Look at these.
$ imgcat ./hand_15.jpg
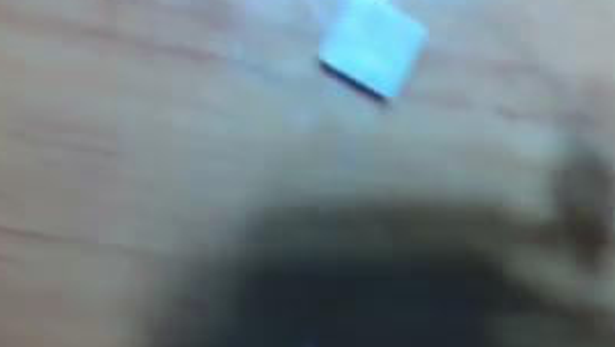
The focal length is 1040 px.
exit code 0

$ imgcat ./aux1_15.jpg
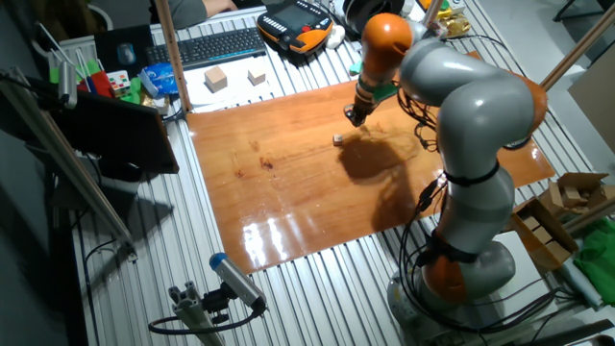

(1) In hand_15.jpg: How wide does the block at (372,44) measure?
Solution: Roughly 34 mm.
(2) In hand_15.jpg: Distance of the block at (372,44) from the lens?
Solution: Roughly 392 mm.
